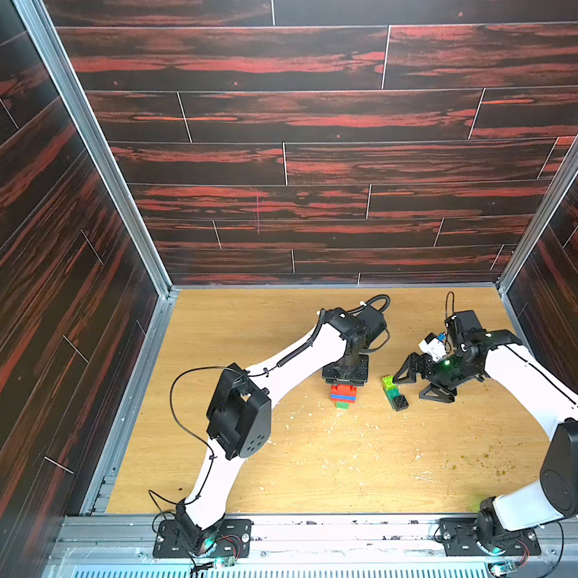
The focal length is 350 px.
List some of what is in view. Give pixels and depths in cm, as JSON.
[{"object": "teal green long lego brick", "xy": [390, 393], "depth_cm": 95.1}, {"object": "black square lego brick", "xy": [400, 402], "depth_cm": 91.3}, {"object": "aluminium front rail", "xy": [86, 545], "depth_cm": 74.2}]
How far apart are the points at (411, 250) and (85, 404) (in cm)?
99.9
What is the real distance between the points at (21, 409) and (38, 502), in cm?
19.7
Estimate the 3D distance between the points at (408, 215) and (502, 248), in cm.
36.1
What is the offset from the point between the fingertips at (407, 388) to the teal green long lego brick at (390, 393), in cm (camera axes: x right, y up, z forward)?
-1.6, -3.4, 11.0
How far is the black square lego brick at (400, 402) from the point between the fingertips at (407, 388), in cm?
8.8
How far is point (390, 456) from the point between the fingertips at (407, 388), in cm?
17.5
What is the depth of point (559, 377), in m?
0.978
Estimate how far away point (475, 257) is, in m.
1.174
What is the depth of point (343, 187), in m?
0.951
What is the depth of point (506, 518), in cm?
62.7
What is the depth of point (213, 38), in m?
0.705
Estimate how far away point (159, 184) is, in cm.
96.3
